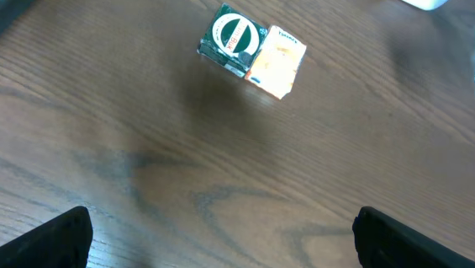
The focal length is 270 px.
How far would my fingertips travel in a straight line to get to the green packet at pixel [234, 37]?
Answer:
0.251 m
